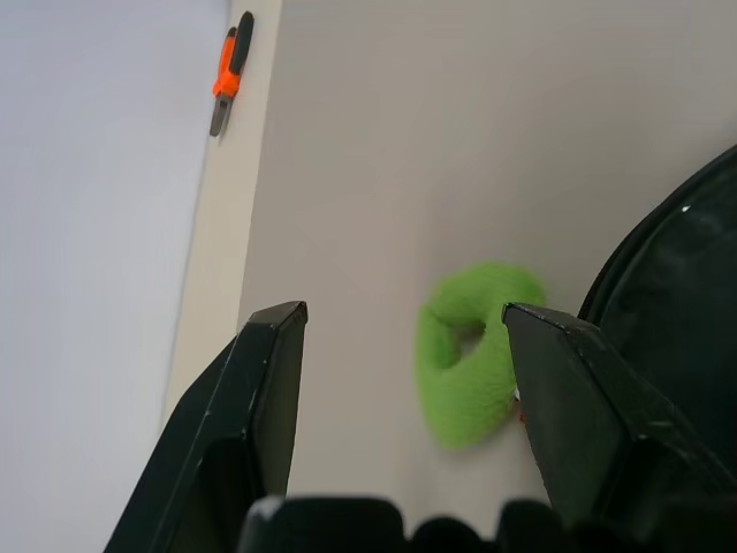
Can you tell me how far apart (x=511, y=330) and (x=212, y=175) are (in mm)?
598

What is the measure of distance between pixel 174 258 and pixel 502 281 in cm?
54.3

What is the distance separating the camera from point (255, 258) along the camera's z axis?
42.5 cm

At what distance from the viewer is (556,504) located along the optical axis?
75 millimetres

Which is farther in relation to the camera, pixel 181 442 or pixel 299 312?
pixel 299 312

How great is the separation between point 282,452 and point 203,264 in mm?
546

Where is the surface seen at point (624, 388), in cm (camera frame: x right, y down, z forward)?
(3.7, 1.6, 6.5)

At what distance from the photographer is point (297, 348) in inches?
3.63

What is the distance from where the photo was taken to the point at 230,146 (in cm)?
57.5

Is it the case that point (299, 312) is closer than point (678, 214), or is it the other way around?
point (299, 312)

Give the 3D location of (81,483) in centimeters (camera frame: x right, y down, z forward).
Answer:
(-33.9, 24.0, 52.1)

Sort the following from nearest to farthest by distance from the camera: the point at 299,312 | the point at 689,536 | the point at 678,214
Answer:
1. the point at 689,536
2. the point at 299,312
3. the point at 678,214

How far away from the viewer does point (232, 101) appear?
23.32 inches

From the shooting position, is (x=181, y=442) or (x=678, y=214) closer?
(x=181, y=442)

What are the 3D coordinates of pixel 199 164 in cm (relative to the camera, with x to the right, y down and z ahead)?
(-24.2, -16.3, 63.6)

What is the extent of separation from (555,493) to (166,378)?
0.598m

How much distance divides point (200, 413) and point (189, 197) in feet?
2.035

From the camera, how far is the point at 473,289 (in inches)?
6.85

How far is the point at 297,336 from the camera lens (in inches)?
3.62

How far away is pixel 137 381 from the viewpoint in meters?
0.566

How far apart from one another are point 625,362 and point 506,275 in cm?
9.7

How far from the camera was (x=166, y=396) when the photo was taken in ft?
1.908

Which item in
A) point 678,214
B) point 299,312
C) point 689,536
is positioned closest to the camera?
point 689,536
